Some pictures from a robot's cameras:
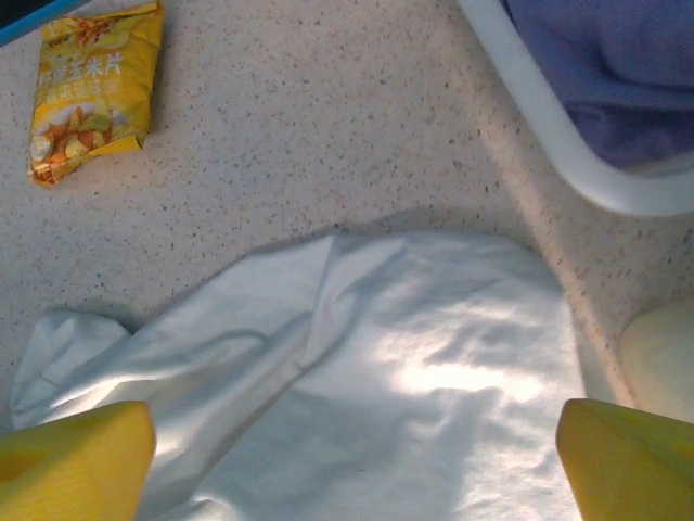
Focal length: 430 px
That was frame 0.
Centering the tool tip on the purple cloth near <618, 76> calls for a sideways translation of 4.9 inches right.
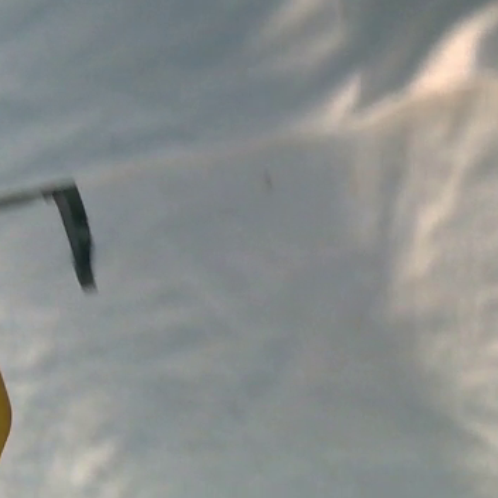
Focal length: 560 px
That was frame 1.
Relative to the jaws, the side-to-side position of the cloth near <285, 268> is 0.1 inches right.
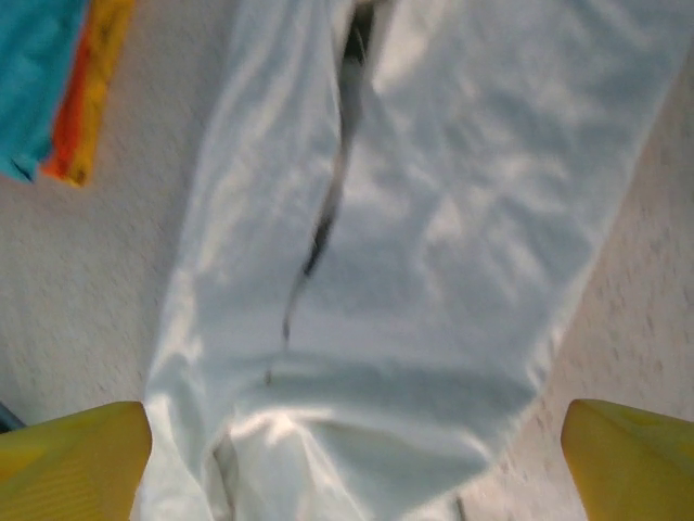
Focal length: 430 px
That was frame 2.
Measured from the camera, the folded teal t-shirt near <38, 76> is 12.1 inches away.
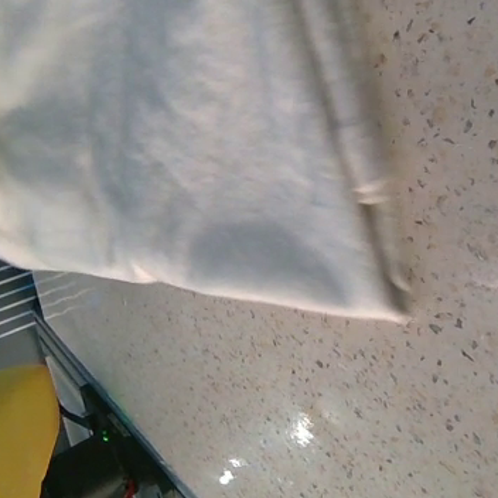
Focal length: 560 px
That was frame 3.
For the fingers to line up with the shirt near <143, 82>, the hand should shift 2.1 inches left.
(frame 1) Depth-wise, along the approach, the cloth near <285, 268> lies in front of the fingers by 4.0 inches.
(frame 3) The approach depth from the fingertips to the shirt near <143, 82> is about 5.7 inches.
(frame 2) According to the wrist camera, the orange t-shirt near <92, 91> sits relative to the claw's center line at 1.9 inches up.
